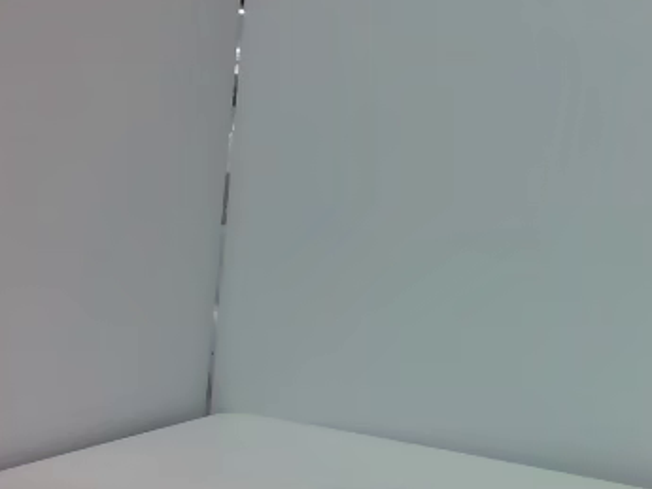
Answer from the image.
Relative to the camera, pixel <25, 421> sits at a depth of 752 millimetres.
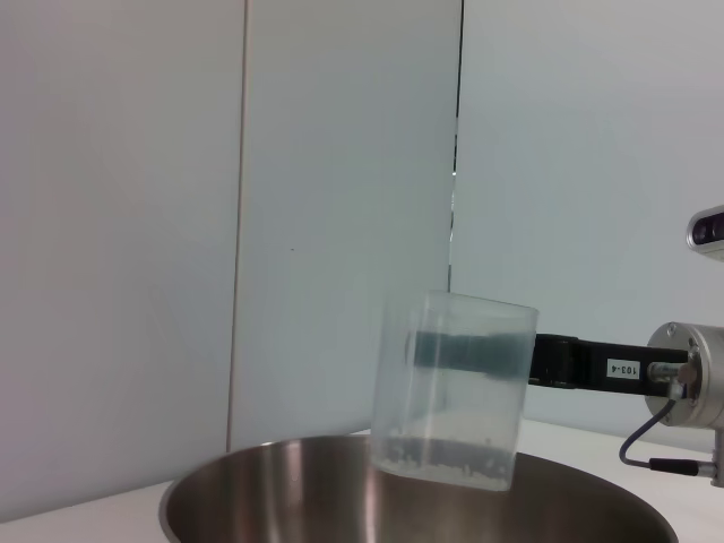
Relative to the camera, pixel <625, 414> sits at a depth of 817 millimetres.
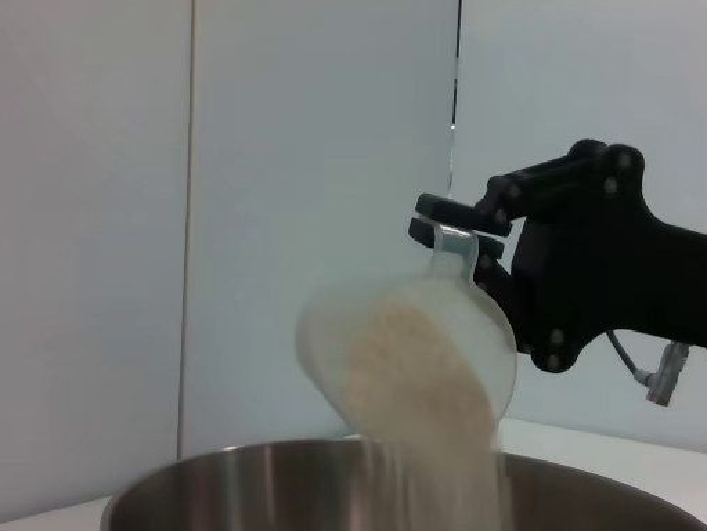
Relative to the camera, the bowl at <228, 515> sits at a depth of 368 millimetres.
